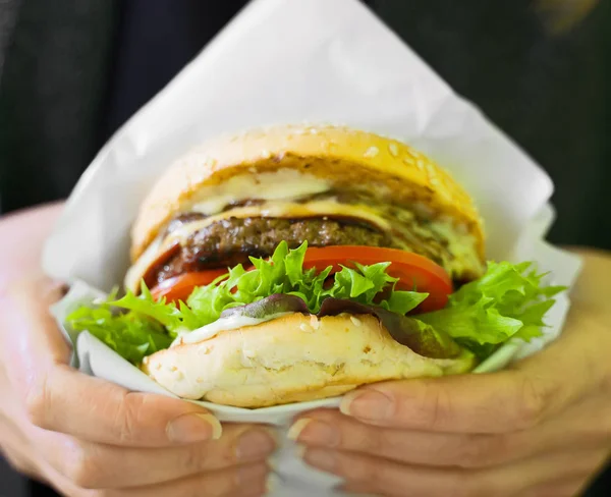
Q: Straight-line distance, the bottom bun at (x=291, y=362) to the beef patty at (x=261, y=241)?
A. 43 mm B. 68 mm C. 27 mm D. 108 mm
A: A.
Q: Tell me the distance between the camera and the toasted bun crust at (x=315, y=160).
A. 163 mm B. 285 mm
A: B.
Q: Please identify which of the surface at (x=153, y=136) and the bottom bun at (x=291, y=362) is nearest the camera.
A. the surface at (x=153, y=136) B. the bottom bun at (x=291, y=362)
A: B.
